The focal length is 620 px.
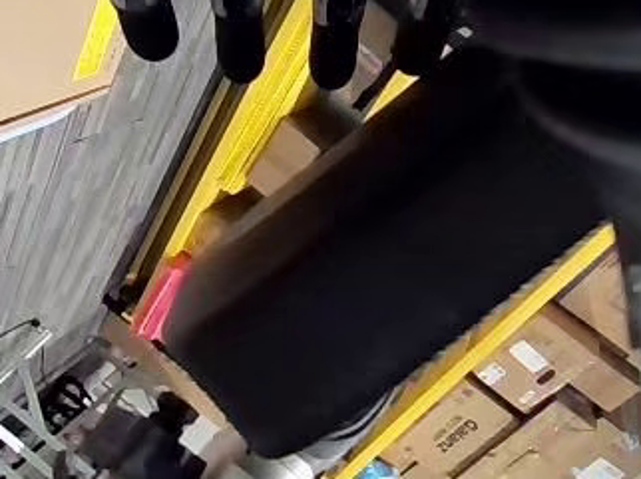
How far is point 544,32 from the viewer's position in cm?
8.0

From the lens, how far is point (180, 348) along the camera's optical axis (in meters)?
0.142

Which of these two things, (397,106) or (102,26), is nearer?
(397,106)

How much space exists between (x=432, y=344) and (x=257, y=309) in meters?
0.040

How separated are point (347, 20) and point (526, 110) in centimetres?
8.1

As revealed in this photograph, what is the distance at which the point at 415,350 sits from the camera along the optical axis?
13.8cm

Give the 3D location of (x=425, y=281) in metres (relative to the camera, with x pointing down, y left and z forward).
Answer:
(0.009, -0.022, 0.135)

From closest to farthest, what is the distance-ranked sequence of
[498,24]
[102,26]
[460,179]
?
[498,24] → [460,179] → [102,26]

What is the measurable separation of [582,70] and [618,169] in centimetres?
1.6

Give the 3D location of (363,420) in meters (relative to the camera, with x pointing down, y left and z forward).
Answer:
(0.104, -0.024, 0.353)

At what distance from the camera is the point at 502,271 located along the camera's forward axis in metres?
0.135

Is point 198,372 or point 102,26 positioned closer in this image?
point 198,372

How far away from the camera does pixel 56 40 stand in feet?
1.477

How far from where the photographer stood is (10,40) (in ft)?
1.321

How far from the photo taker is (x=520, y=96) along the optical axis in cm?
10.5

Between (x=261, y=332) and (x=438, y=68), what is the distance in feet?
0.257

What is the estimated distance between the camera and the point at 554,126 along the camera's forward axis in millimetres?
95

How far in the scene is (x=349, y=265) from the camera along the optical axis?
136 millimetres

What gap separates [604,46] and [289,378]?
9.4 centimetres

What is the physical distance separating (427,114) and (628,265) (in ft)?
0.174

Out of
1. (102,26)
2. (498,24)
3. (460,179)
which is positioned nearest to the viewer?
(498,24)

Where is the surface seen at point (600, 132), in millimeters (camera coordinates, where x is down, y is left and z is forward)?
(-14, -38, 87)

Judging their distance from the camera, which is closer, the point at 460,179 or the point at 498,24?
the point at 498,24
